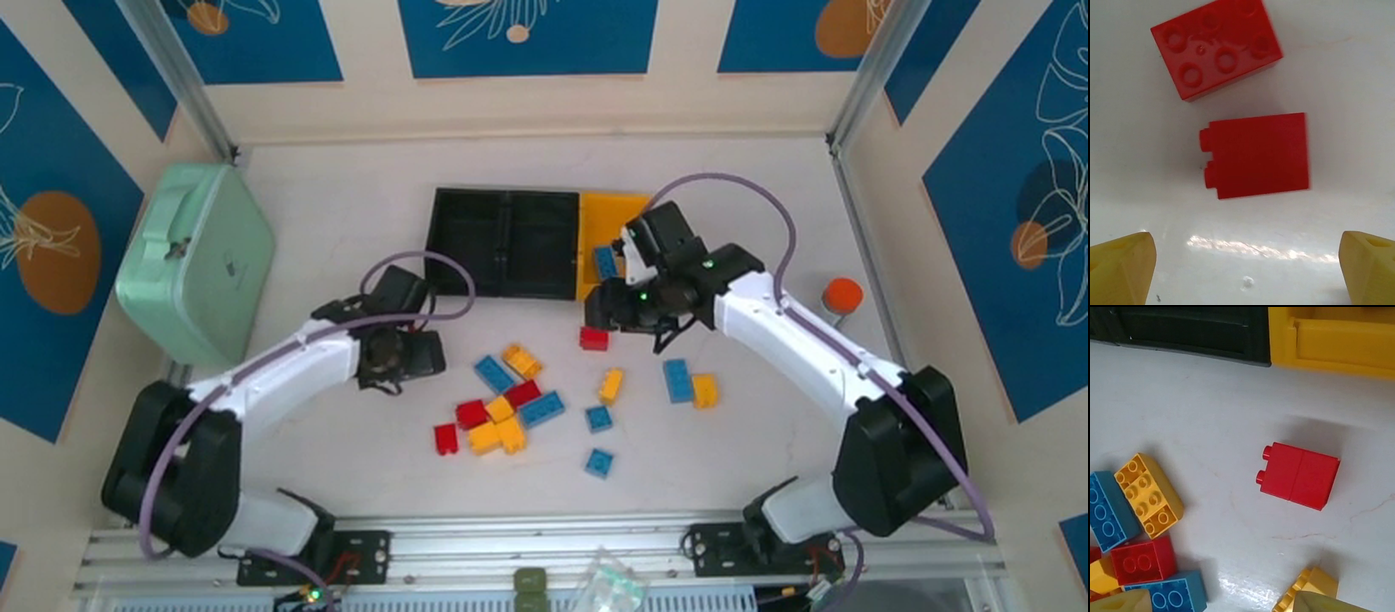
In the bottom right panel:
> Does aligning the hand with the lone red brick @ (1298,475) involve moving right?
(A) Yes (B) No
A
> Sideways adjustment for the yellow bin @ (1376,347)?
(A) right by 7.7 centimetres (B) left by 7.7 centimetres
A
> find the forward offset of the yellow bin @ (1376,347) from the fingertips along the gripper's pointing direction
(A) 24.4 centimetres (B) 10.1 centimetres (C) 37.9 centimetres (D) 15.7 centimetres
B
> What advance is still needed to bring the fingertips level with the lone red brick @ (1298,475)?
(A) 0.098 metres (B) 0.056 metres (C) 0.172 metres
A
